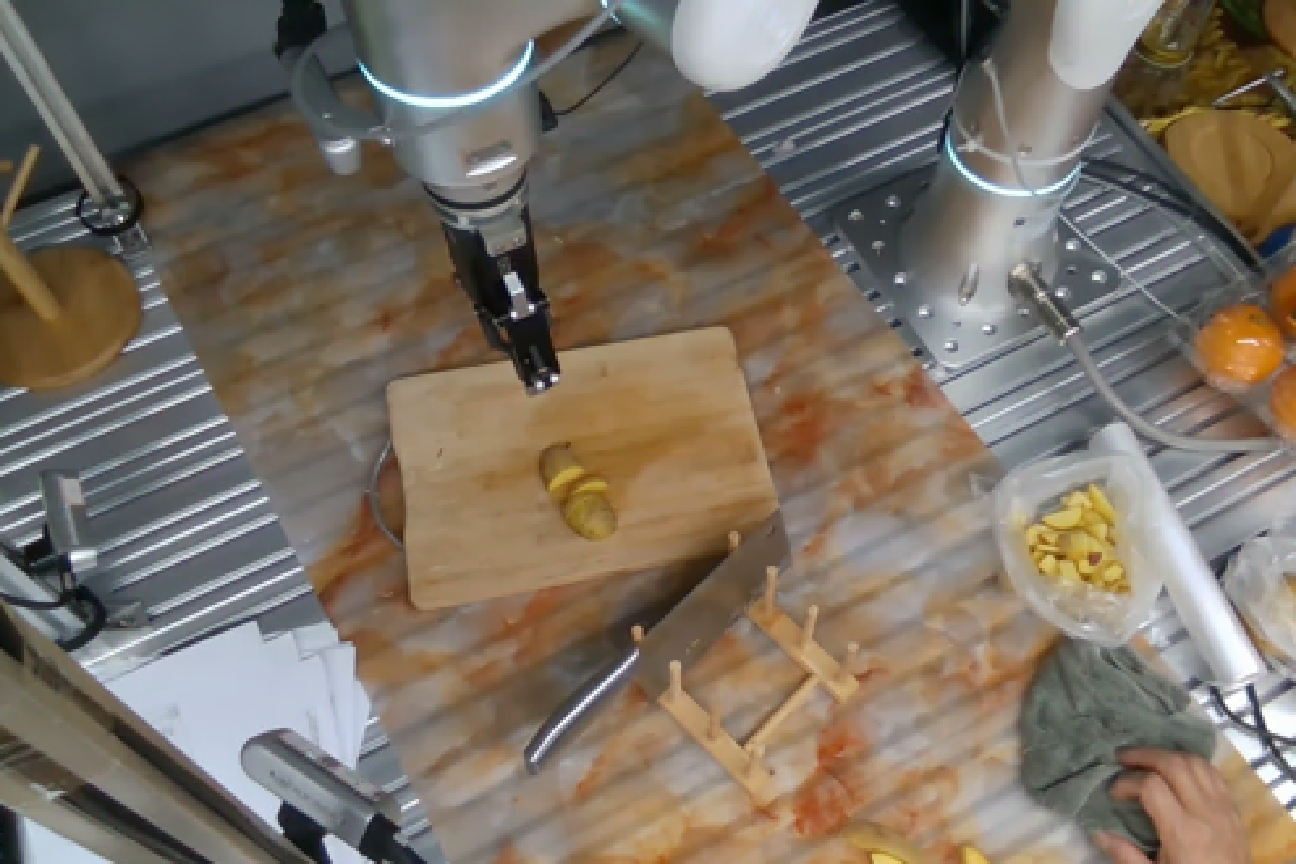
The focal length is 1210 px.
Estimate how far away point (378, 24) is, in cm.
63.5
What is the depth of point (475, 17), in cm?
63.6
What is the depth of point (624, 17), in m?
0.656
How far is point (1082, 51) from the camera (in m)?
0.927
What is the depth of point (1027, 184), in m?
1.073
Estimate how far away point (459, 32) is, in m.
0.640
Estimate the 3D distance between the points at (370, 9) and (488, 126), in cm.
9.9
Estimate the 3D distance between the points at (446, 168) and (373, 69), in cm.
7.4
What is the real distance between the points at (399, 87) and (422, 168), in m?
0.068
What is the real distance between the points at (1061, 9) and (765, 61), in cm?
34.6
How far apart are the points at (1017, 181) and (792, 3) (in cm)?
48.7
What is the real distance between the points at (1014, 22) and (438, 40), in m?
0.510
